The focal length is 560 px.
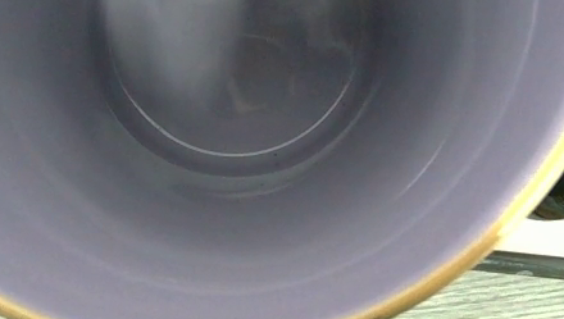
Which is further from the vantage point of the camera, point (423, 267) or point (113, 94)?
point (113, 94)

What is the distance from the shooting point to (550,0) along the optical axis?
0.07 m

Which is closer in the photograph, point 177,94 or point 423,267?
point 423,267

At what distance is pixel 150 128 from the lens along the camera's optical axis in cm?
15.8

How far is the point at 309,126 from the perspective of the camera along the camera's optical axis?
0.16 metres

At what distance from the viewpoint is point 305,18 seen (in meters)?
0.16

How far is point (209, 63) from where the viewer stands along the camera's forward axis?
159 mm

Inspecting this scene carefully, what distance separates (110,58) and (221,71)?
0.03 metres

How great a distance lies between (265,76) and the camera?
16.0 cm

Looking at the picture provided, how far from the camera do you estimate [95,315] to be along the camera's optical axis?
0.06m

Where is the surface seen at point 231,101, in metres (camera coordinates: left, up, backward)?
(0.015, 0.016, -0.160)

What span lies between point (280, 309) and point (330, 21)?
107mm

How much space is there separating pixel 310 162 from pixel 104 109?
57 millimetres

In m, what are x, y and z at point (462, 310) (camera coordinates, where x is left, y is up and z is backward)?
(-0.058, -0.049, -0.183)

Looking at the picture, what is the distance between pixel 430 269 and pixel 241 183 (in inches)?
3.73

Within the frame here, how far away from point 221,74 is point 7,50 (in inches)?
2.75

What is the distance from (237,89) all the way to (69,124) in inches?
2.27

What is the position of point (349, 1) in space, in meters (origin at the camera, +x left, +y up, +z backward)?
(-0.018, 0.042, -0.151)

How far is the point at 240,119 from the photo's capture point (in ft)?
0.53

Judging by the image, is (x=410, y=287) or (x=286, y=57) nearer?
(x=410, y=287)

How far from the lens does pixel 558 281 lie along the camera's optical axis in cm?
18.3
